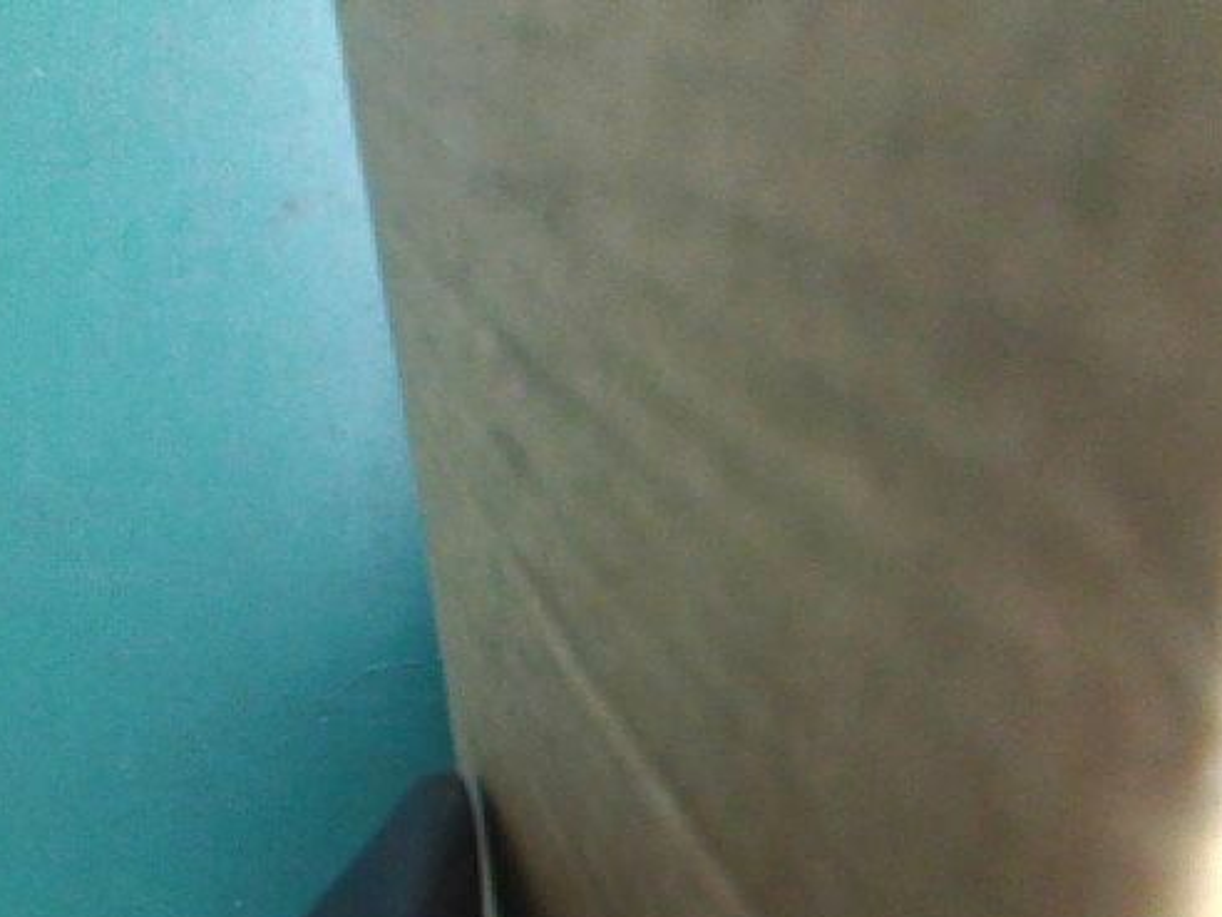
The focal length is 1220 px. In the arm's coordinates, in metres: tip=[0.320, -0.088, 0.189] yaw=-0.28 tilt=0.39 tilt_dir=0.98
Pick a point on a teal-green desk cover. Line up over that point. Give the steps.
Teal-green desk cover: at (127, 672)
Where the gripper would land: (533, 707)
Offset right in the picture ≈ -0.072 m
Offset up in the picture ≈ 0.009 m
Picture right, in the arm's axes = (cos(yaw), sin(yaw)) = (cos(-0.28), sin(-0.28)) = (0.961, -0.276)
Picture up, in the arm's axes = (-sin(yaw), cos(yaw)) = (0.276, 0.961)
Move = offset right × picture right + offset up × picture up = -0.072 × (0.961, -0.276) + 0.009 × (0.276, 0.961) = (-0.067, 0.029) m
Goal = tip + move = (0.320, -0.088) + (-0.067, 0.029) = (0.253, -0.059) m
Distance to move = √((-0.067)² + 0.029²) = 0.073 m
Lined up before the move (within 0.02 m)? 0.073 ≥ 0.02, so no
